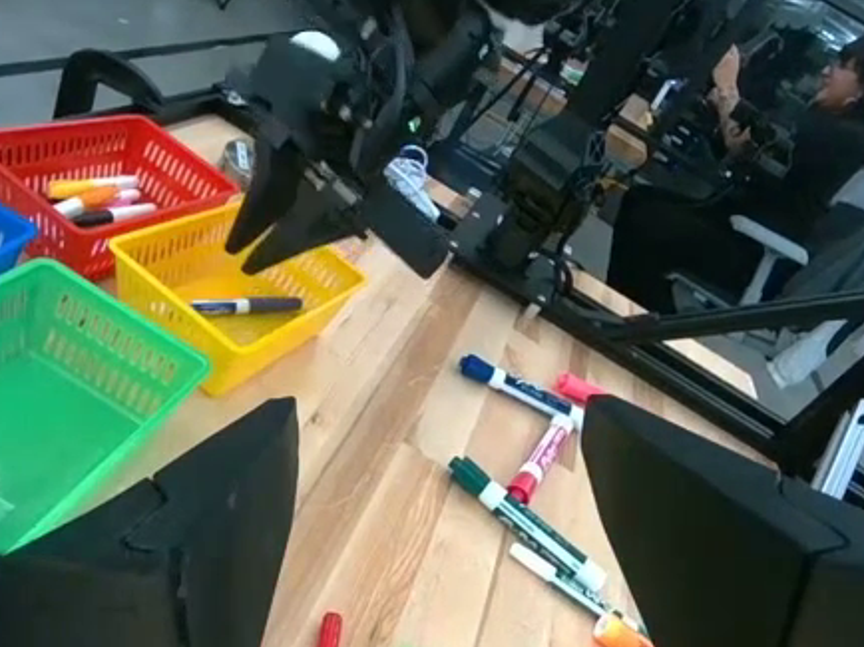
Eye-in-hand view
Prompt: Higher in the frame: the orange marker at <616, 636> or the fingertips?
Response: the fingertips

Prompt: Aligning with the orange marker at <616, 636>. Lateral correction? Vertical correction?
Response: right 12.6 cm and down 25.6 cm

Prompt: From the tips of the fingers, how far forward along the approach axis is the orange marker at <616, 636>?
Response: approximately 20.0 cm

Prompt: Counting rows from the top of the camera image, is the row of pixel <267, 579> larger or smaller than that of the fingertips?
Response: larger

